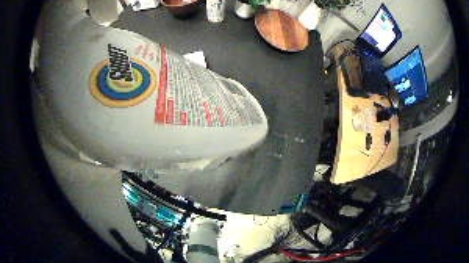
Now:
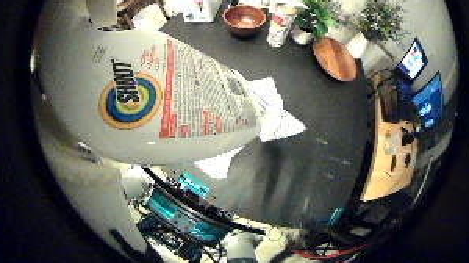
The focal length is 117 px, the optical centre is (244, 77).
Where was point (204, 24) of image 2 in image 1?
[149, 9]
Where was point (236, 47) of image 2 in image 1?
[178, 27]
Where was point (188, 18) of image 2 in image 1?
[135, 6]
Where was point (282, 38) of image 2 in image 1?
[219, 12]
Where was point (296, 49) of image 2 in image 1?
[238, 23]
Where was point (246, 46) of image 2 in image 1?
[186, 25]
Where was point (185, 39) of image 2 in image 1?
[131, 27]
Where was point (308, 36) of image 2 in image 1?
[250, 9]
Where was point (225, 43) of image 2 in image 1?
[168, 24]
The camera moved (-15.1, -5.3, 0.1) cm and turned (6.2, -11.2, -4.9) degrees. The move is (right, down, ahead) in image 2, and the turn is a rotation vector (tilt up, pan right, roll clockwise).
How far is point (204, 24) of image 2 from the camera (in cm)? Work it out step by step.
In image 1: (149, 9)
Lens distortion: too large to triangulate
Depth by eye ≈ 55.8 cm
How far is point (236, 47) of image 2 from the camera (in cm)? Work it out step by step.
In image 1: (178, 27)
Lens distortion: too large to triangulate
Depth by eye ≈ 48.7 cm
